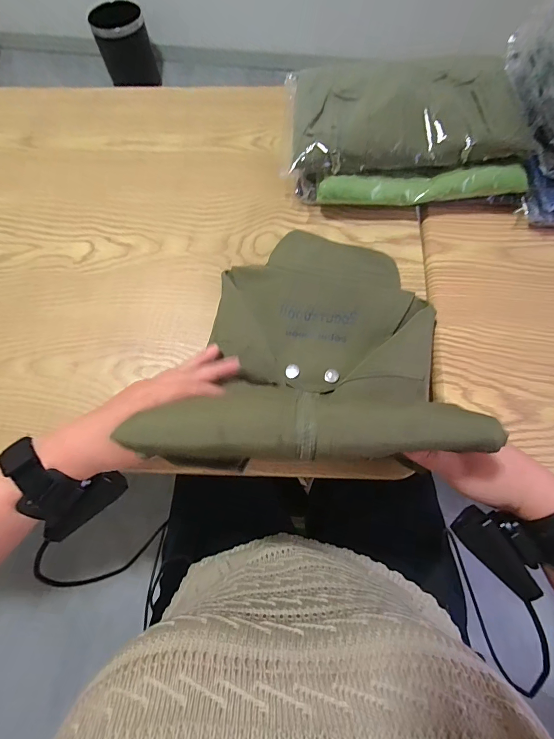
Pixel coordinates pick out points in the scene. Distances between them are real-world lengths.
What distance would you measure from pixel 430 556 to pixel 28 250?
653 millimetres

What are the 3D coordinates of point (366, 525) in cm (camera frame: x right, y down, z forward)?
(13.6, 23.6, 55.0)

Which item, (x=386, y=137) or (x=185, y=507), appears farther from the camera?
(x=185, y=507)

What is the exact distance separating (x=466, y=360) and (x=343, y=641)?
29.8cm

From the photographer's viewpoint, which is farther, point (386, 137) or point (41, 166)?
point (41, 166)

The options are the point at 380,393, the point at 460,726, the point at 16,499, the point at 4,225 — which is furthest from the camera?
the point at 4,225

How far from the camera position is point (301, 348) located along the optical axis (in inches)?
15.68

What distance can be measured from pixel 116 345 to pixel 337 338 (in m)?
0.252

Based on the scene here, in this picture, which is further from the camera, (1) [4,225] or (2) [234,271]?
(1) [4,225]

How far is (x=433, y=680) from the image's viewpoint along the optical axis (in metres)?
0.192

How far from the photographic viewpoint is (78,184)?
0.505 m

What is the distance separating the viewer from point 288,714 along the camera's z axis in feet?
0.586

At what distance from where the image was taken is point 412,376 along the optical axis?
0.370m

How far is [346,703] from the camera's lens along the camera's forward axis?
0.599ft

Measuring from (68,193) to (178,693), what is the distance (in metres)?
0.567

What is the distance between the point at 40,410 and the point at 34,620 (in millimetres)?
898

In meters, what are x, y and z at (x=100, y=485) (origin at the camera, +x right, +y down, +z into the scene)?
(-0.155, 0.101, 0.320)

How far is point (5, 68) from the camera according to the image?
1.939m

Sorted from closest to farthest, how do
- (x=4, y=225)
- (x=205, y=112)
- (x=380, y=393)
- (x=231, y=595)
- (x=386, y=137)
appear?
(x=231, y=595), (x=380, y=393), (x=386, y=137), (x=4, y=225), (x=205, y=112)

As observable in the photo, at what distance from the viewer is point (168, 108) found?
22.63 inches

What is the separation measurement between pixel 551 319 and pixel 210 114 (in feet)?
1.824

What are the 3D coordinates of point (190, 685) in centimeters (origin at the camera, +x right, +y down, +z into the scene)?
(-4.6, 16.6, 19.2)

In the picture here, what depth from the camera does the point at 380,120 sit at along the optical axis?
1.404 feet
